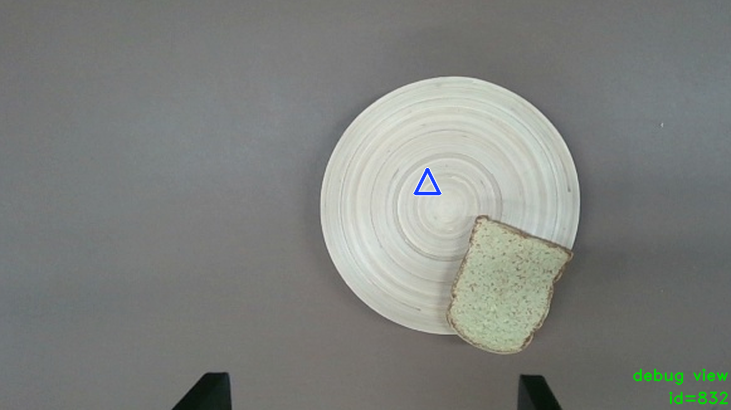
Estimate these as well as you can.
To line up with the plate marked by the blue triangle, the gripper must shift right.
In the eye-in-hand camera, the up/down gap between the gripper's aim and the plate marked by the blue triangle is 70 millimeters up.
